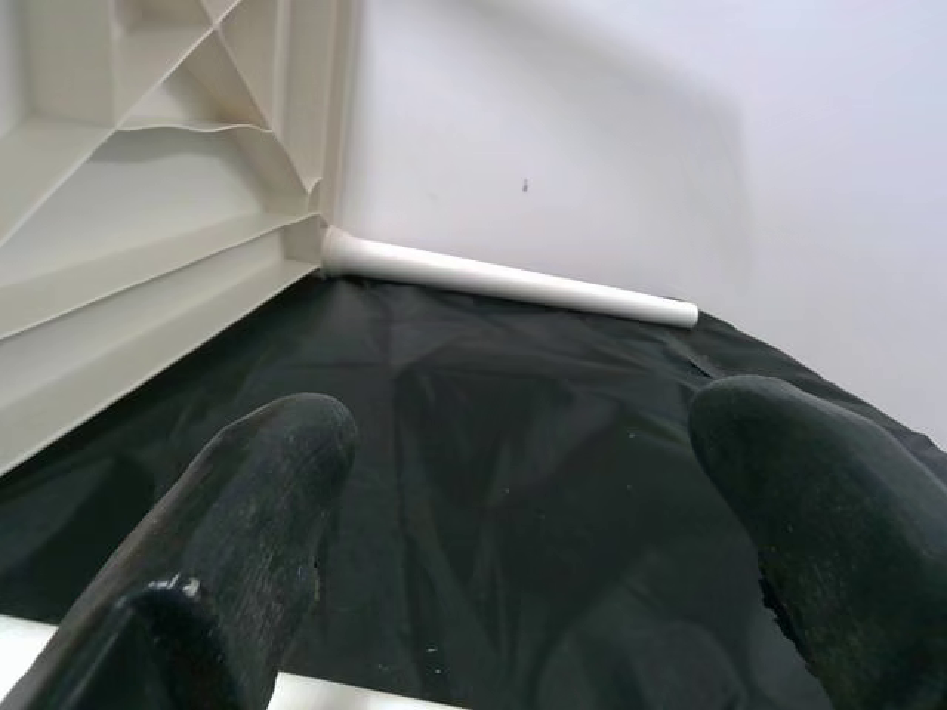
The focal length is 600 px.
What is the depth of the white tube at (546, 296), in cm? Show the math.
Real size ≈ 38.8 cm
Edge pixels: (322, 249), (692, 327)
Size in the image = √((692 - 322)² + (327 - 249)²) = 378 px
Distance from the camera = focal length · real size / size in the image = 600 · 38.8 / 378 = 61.6 cm
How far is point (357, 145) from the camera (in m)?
0.58
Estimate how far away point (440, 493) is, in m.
0.26
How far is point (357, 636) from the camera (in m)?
0.18
